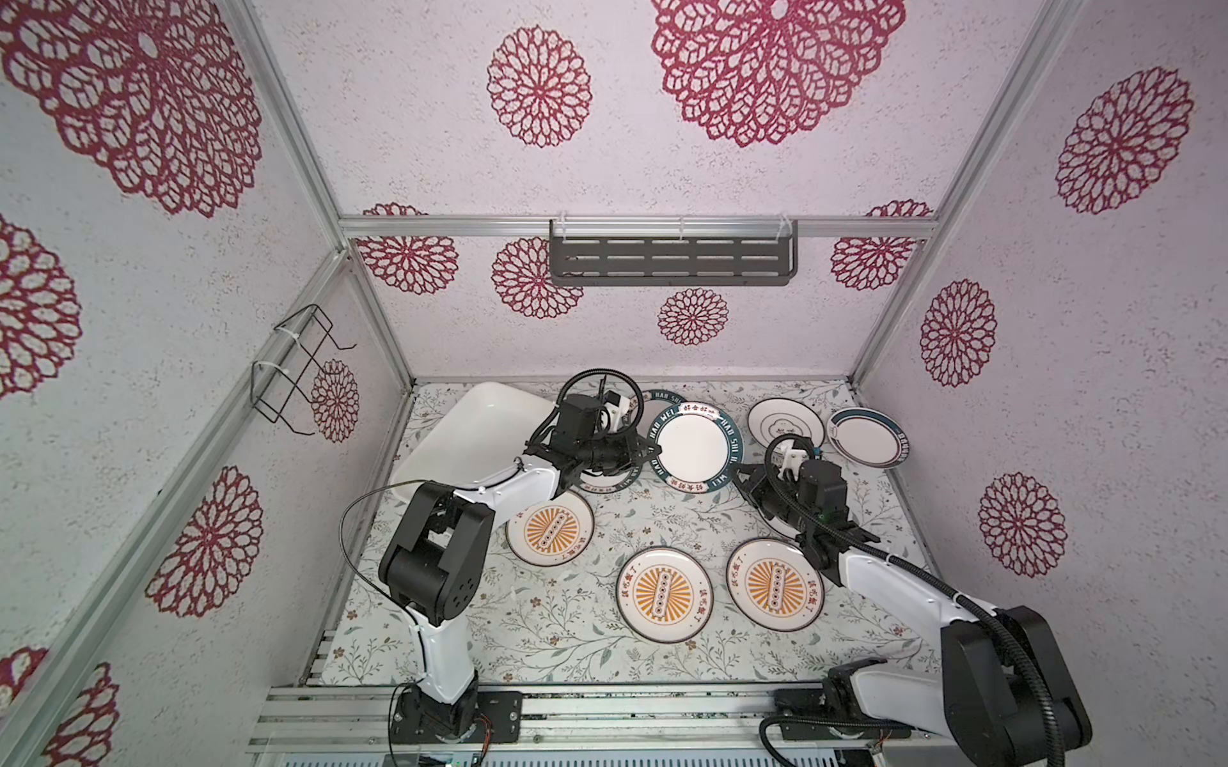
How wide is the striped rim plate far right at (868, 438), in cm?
18.1
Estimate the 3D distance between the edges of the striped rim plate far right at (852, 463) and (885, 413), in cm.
17.2
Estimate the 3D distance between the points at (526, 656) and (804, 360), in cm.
97.3
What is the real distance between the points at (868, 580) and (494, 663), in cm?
60.2
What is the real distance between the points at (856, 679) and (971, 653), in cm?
25.5
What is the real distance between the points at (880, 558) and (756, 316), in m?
0.71
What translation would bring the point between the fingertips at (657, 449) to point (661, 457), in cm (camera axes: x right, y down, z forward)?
0.6, 1.4, -1.1
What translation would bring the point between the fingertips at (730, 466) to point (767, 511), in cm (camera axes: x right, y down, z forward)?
4.0, 6.7, -8.5
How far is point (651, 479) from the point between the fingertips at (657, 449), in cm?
17.0
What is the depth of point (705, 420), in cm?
91.2
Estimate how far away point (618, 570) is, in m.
0.91
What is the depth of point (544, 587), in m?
0.90
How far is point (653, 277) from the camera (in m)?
0.96
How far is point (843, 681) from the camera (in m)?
0.67
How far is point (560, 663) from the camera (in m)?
0.81
